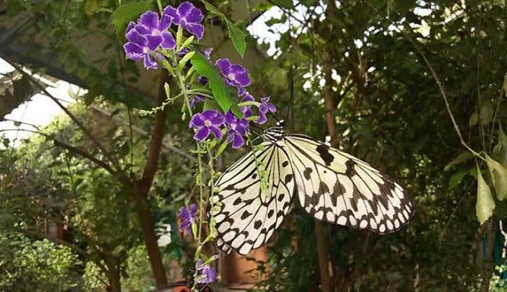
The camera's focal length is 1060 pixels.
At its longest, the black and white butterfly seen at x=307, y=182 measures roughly 111 millimetres.
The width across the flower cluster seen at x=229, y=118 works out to 39 millimetres.
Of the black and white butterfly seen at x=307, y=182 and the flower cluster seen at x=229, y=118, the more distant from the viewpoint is the black and white butterfly.
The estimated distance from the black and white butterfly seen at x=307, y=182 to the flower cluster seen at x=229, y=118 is 118 millimetres.
